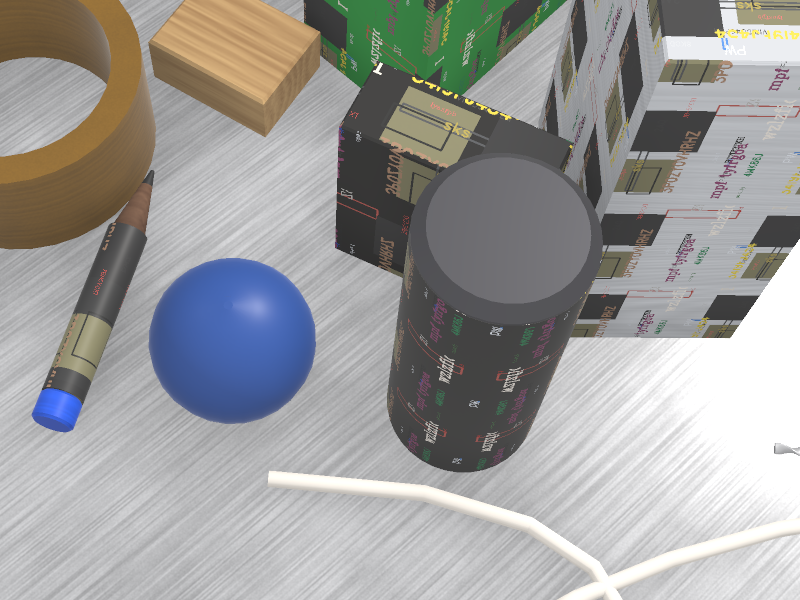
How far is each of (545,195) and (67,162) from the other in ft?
0.597

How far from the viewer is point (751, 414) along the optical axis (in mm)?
486

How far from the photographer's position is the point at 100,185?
48.3 cm

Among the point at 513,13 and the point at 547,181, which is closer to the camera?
the point at 547,181

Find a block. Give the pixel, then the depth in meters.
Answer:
(236, 58), 0.510 meters

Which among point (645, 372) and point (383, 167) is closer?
point (383, 167)

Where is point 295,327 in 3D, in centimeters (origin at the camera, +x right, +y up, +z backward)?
(-3.4, -0.9, -44.0)

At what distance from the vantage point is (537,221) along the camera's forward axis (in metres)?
0.362

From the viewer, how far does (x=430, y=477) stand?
0.469 meters

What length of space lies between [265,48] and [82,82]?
0.254 ft

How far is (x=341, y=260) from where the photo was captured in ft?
1.652

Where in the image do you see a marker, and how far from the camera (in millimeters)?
(94, 315), 472 millimeters

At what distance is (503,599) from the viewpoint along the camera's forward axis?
452 mm

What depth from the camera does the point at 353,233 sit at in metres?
0.488

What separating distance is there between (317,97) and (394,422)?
0.145 meters

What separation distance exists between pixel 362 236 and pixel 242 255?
0.159 feet

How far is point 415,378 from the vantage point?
1.356 feet

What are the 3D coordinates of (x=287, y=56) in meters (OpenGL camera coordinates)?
(-0.043, 0.093, -0.512)

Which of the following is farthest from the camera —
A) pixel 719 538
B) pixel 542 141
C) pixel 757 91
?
pixel 719 538
